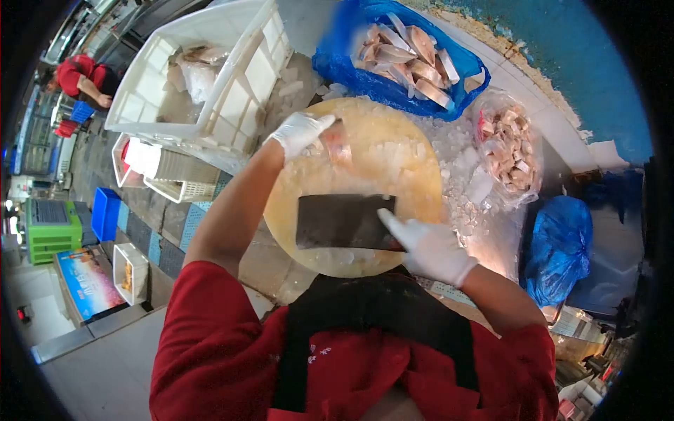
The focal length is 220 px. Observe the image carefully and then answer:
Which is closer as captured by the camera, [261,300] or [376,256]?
[376,256]

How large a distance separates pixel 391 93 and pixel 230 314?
507mm

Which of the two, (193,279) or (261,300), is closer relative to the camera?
(193,279)

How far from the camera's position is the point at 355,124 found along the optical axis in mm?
437

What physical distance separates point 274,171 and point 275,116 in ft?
0.860

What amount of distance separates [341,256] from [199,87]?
606mm

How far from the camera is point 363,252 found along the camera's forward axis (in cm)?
44.4

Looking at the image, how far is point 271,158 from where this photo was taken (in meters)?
0.306

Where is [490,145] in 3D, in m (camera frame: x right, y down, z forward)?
(0.413, -0.170, 0.420)

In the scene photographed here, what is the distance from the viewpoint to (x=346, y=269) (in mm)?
447

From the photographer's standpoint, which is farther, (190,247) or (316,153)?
(316,153)

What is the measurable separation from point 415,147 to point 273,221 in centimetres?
35.0

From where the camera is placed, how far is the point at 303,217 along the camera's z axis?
443mm

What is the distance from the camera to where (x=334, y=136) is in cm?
39.3

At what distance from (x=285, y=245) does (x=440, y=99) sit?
0.504m

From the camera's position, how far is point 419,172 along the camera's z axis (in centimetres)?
43.0

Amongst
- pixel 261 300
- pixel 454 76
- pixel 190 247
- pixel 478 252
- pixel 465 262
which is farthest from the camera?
pixel 261 300

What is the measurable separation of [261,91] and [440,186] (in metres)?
0.472

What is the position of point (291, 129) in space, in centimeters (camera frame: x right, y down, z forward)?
(-5.9, -12.8, 31.5)

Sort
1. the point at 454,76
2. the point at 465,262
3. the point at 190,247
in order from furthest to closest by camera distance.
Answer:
the point at 454,76
the point at 465,262
the point at 190,247

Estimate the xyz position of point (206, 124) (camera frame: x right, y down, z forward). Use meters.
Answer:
(-0.210, -0.151, 0.304)

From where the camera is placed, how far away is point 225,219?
256 mm

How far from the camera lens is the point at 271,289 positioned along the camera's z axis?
129.8cm
